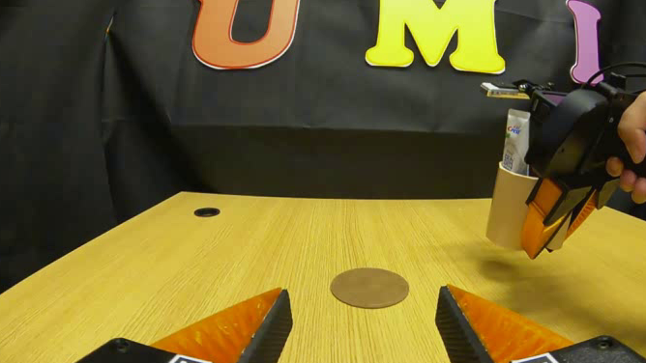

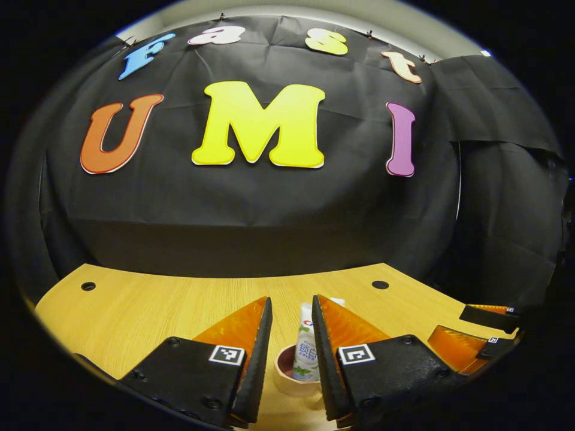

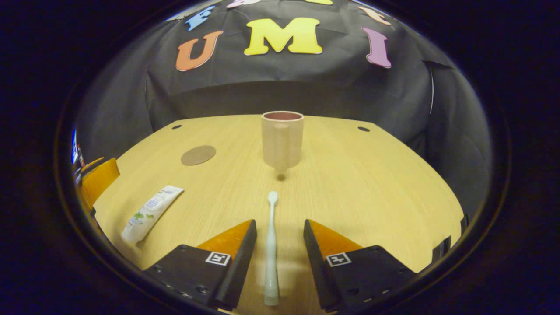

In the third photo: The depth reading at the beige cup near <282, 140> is 19.8 centimetres.
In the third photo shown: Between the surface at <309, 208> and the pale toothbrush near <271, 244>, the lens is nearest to the pale toothbrush near <271, 244>.
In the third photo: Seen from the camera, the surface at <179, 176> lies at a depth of 23.8 centimetres.
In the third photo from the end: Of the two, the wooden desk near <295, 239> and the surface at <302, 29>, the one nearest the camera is the wooden desk near <295, 239>.
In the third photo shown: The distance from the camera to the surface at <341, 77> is 46.8 centimetres.
